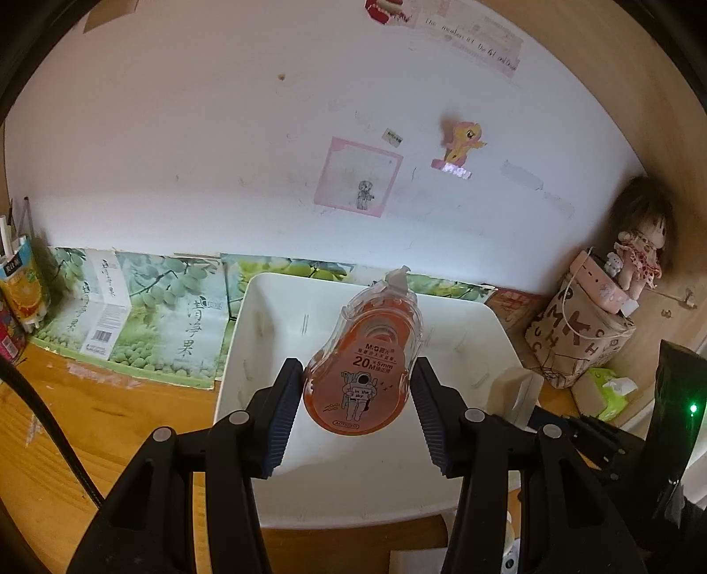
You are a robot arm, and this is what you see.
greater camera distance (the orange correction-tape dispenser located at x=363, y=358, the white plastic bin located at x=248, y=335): white plastic bin
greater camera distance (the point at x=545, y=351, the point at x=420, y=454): point at x=545, y=351
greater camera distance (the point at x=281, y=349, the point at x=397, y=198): point at x=281, y=349
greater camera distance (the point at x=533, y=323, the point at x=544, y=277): point at x=533, y=323
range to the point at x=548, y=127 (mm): 208
